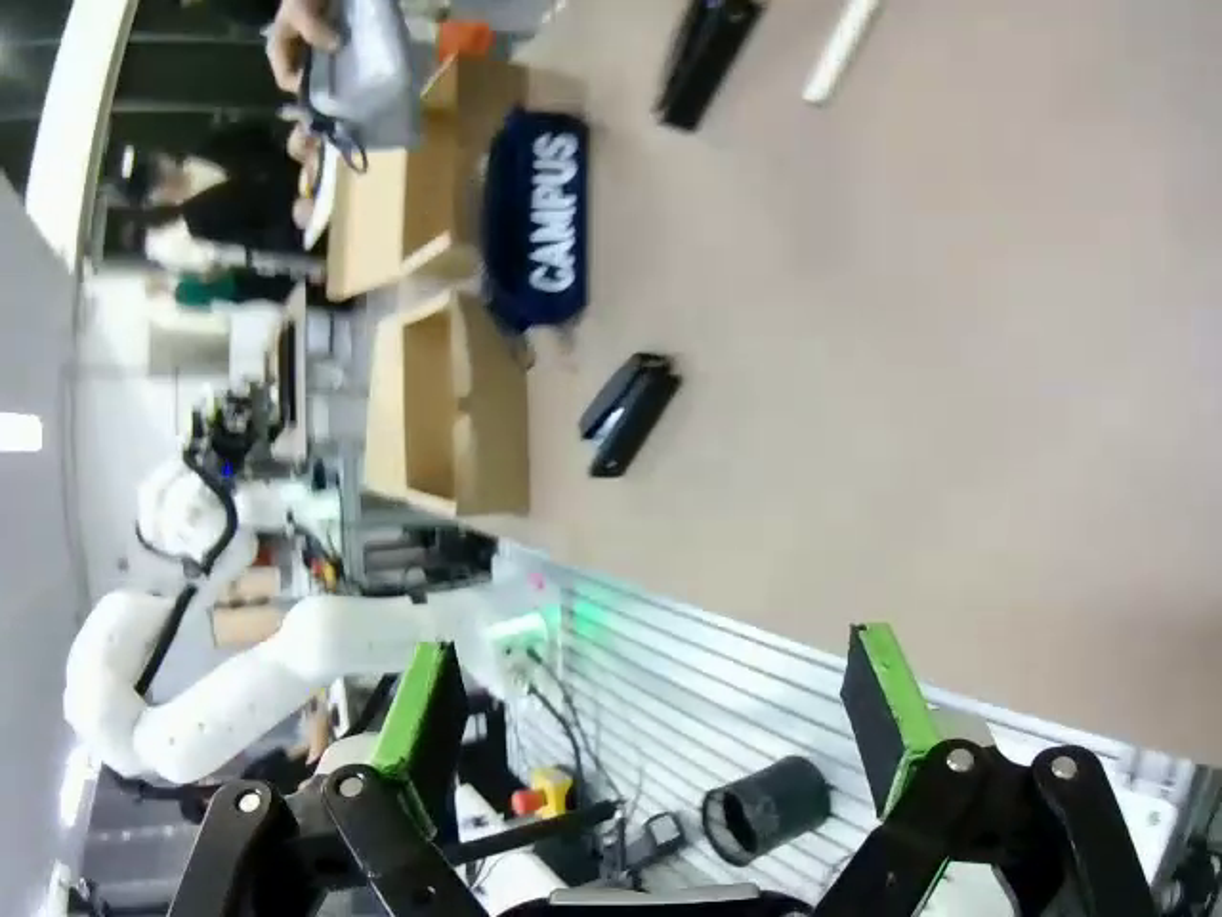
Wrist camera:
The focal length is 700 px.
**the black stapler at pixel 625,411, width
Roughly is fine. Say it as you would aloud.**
Five centimetres

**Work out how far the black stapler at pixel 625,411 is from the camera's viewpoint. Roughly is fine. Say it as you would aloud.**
Fifty-four centimetres

